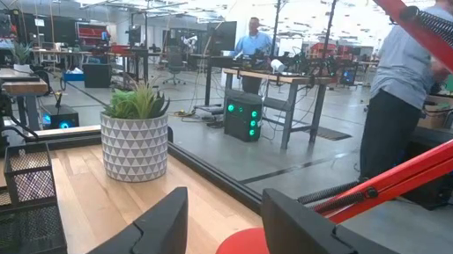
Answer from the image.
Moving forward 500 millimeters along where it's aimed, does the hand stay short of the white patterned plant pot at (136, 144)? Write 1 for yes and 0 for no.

0

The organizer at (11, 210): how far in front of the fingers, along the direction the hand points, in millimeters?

188 millimeters

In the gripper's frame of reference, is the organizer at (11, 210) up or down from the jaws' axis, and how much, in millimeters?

down: 116 millimeters

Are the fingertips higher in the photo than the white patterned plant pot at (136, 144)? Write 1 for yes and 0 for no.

0

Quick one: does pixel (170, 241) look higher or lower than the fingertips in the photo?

lower

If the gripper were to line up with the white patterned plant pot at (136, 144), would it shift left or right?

left

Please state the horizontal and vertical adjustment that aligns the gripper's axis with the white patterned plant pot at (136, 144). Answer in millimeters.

left: 130 millimeters; down: 104 millimeters

